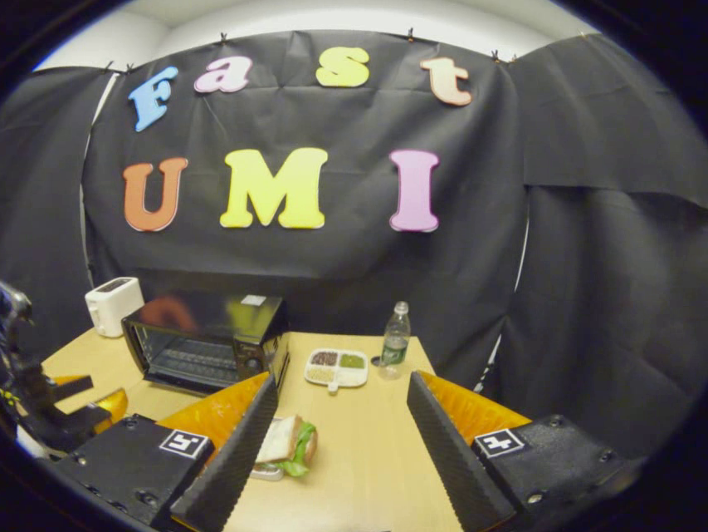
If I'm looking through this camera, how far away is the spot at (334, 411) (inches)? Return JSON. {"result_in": 19.2}
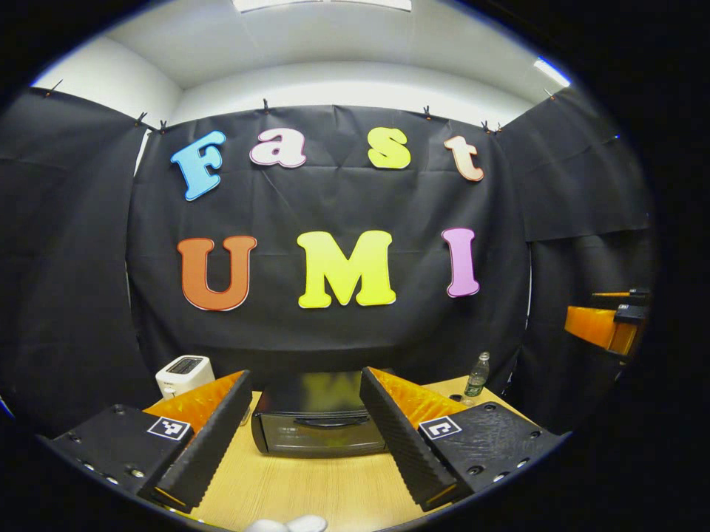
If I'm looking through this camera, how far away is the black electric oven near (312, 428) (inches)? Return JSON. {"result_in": 12.8}
